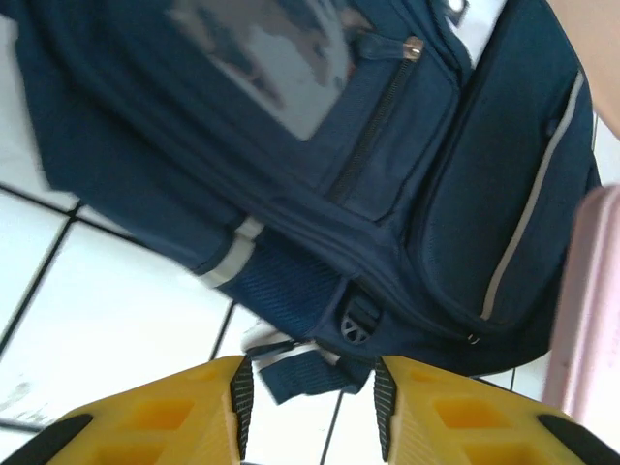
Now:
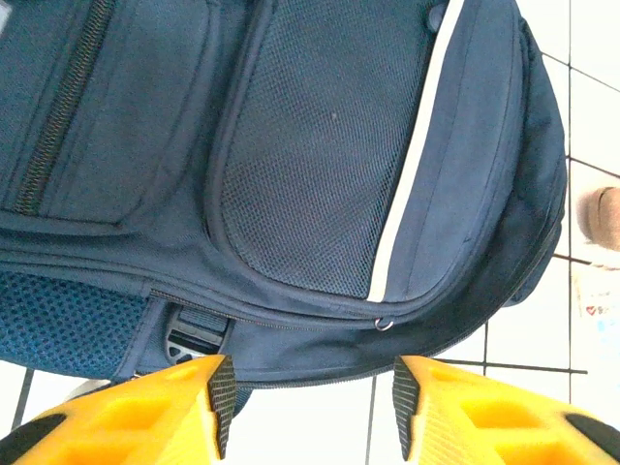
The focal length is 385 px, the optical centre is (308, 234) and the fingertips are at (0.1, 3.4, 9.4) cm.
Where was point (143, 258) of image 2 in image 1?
[365, 250]
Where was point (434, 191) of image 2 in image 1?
[533, 238]
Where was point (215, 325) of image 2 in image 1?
[373, 312]
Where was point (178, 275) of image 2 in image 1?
[378, 268]
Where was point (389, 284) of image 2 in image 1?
[494, 307]
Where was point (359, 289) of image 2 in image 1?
[478, 305]
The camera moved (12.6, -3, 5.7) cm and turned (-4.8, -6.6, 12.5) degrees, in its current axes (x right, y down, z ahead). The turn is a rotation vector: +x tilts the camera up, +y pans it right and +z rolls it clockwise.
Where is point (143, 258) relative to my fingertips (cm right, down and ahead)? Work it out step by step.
Match in image 1: (365, 250)
Lens distortion: small
Without the rotation = (365, 250) rotated by (4.8, 6.6, -12.5) degrees = (410, 200)
Parallax in x = 410 - 143 = 267 px
Pixels from centre = 410 - 308 = 102 px
Depth = (focal length * move right - pixels from centre * move ahead) / parallax = (385 * 12.6 - 102 * 5.7) / 267 = (4851 - 581.4) / 267 = 4269.6 / 267 = 16.0 cm
Right of the camera = (x - centre x) * depth / focal length = (143 - 308) * 16.0 / 385 = -6.9 cm
Down from the camera = (y - centre y) * depth / focal length = (258 - 234) * 16.0 / 385 = 1.0 cm
From the fingertips = (right, down, depth) - fingertips = (-6.9, 1.0, 16.0) - (0.1, 3.4, 9.4) = (-7.0, -2.4, 6.6) cm
Between the fingers? no
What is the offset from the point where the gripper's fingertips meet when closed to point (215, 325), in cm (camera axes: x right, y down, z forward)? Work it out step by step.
Match in image 1: (373, 312)
Lens distortion: small
Without the rotation = (373, 312) rotated by (4.8, 6.6, -12.5) degrees = (431, 260)
Parallax in x = 431 - 215 = 216 px
Pixels from centre = 431 - 308 = 123 px
Depth = (focal length * move right - pixels from centre * move ahead) / parallax = (385 * 12.6 - 123 * 5.7) / 216 = (4851 - 701.1) / 216 = 4149.9 / 216 = 19.2 cm
Right of the camera = (x - centre x) * depth / focal length = (215 - 308) * 19.2 / 385 = -4.6 cm
Down from the camera = (y - centre y) * depth / focal length = (325 - 234) * 19.2 / 385 = 4.5 cm
From the fingertips = (right, down, depth) - fingertips = (-4.6, 4.5, 19.2) - (0.1, 3.4, 9.4) = (-4.7, 1.1, 9.8) cm
Between the fingers? no
